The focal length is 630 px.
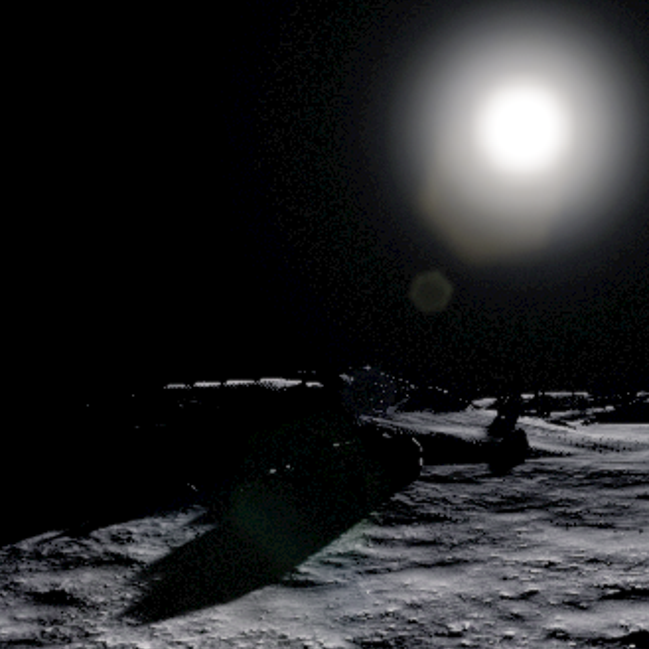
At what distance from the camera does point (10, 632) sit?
20.1ft

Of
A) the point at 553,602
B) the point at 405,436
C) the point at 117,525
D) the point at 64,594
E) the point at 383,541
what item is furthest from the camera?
the point at 405,436

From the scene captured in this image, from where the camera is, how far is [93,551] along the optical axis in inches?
330

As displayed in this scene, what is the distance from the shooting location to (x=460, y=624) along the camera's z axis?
16.5 feet

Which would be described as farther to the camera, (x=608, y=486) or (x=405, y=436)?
(x=405, y=436)

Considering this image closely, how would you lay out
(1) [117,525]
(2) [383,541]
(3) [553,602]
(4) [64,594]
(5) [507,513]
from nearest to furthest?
1. (3) [553,602]
2. (4) [64,594]
3. (2) [383,541]
4. (5) [507,513]
5. (1) [117,525]

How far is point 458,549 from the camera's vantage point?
7.59 m

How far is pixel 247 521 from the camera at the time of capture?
974cm

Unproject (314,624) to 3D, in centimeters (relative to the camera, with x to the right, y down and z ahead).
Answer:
(-4, 266, 550)

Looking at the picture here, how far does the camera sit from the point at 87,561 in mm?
8036

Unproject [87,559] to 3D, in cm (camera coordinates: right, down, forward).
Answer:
(-281, 293, 811)

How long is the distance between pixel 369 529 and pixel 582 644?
4.68 meters

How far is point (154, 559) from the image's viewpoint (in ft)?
26.2

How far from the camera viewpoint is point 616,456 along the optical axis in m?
14.9

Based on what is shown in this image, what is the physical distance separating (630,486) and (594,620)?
628 cm

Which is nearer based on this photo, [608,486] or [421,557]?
[421,557]

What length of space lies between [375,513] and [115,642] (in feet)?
15.8

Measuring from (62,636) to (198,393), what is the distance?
15.8 metres

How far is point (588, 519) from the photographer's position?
8.38 meters

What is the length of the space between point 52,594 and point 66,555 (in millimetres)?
1307

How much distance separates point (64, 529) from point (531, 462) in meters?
9.52

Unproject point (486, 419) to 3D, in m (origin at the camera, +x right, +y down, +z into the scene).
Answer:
(5.62, 3.36, 20.80)

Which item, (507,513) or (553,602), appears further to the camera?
(507,513)
